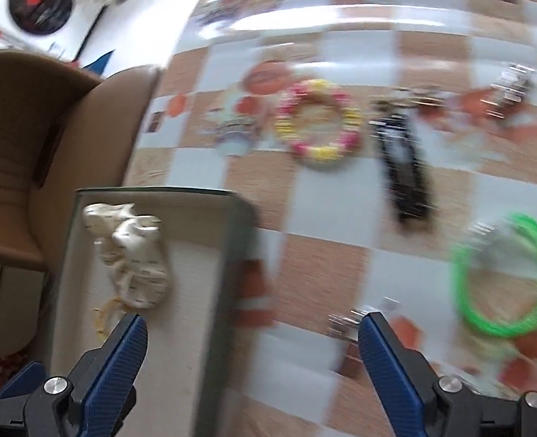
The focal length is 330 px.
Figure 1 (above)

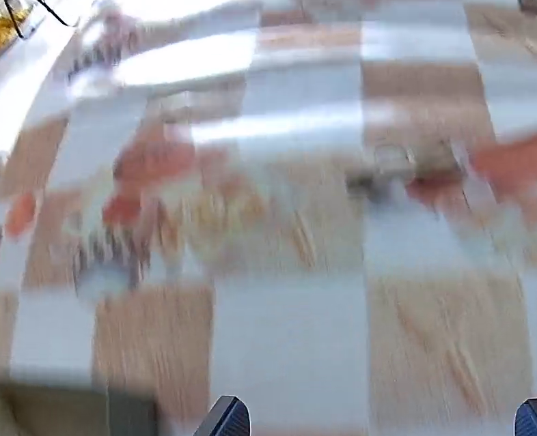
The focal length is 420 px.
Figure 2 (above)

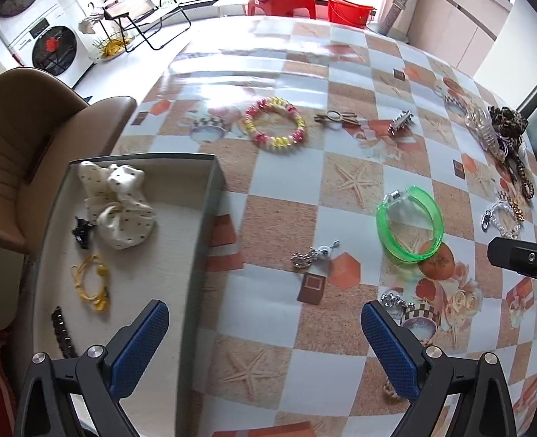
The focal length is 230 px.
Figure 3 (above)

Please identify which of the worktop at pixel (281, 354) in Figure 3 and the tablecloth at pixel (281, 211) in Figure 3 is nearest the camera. worktop
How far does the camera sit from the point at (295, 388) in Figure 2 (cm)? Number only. 15.8
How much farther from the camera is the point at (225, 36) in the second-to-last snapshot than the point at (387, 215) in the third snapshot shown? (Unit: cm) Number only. 6.0
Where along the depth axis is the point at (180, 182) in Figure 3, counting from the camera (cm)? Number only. 22.1
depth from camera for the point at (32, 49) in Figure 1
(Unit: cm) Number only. 145.0
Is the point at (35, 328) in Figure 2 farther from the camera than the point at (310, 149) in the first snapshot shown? no
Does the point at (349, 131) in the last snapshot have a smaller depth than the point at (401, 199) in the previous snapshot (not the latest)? no
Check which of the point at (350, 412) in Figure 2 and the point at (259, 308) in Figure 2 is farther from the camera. point at (259, 308) in Figure 2
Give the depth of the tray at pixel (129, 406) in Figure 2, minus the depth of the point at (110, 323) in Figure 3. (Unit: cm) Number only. -2.5
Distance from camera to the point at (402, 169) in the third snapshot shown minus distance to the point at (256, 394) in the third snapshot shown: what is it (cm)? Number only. 6.8
